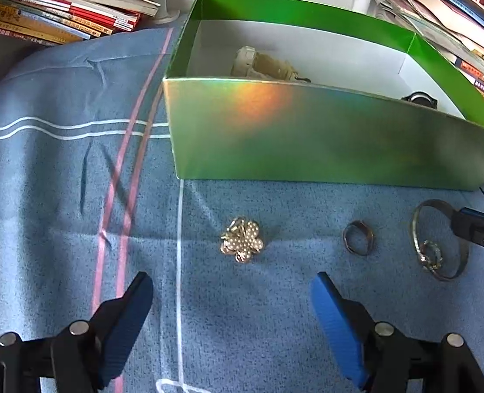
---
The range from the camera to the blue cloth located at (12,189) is 145 mm.
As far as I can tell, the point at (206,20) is 247 mm from the camera.
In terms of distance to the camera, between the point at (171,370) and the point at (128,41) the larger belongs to the point at (128,41).
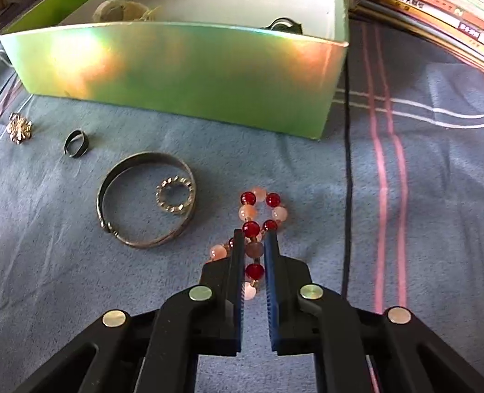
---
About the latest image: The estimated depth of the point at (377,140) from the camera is 174 mm.
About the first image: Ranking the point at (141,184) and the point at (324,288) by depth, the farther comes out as the point at (141,184).
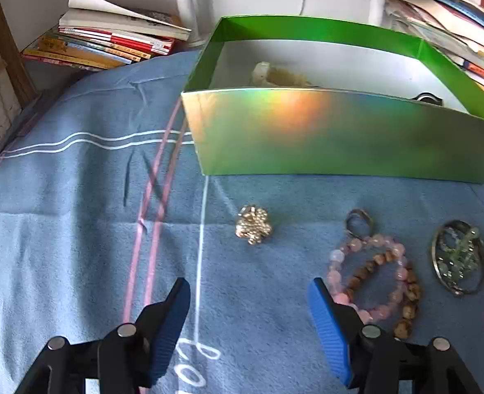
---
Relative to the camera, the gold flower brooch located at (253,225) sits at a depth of 149 mm.
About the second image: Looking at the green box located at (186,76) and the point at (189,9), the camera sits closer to the green box located at (186,76).
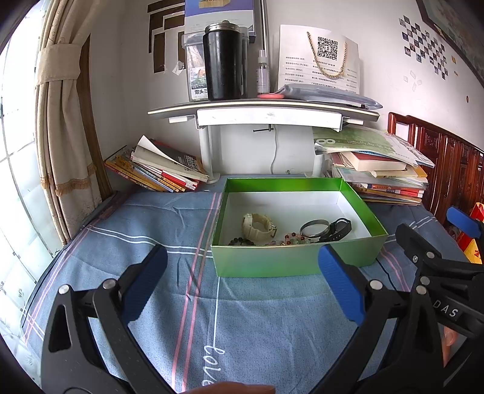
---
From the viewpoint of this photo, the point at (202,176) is 499 mm away.
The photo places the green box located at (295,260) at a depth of 243 mm.
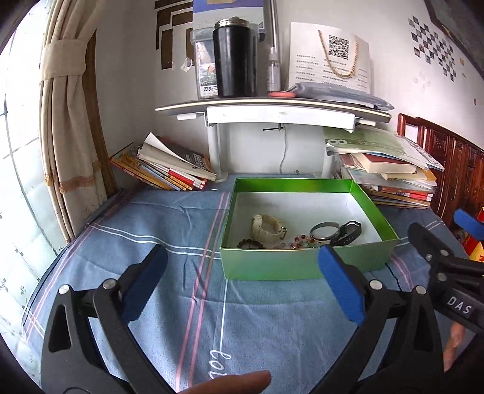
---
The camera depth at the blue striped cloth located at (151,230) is 355 mm.
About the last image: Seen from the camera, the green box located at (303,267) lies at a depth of 235 mm.
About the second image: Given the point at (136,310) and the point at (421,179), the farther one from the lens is the point at (421,179).
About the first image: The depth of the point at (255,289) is 131 mm.
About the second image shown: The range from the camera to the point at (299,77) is 136 mm.
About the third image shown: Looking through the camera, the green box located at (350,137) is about 150 mm away.
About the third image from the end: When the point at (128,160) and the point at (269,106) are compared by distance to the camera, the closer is the point at (269,106).
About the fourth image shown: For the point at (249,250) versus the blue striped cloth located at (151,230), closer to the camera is the point at (249,250).
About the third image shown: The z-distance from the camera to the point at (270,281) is 139 mm.
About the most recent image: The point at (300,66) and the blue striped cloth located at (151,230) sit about 506 mm from each other.
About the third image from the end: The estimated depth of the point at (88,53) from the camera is 326 mm.
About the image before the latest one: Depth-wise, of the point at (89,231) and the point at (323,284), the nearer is the point at (323,284).
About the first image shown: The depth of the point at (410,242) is 153 mm.
